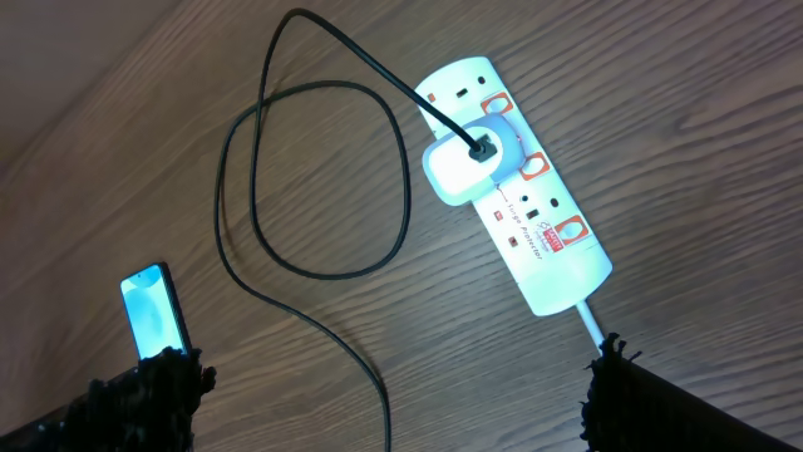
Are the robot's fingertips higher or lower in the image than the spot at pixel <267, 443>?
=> Higher
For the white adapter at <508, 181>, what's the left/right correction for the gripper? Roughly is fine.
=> Right by 8cm
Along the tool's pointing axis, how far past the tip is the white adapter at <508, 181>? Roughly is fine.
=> About 22cm
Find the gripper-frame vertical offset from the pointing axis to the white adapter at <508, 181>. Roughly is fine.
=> Down by 3cm
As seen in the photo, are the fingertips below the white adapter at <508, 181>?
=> Yes
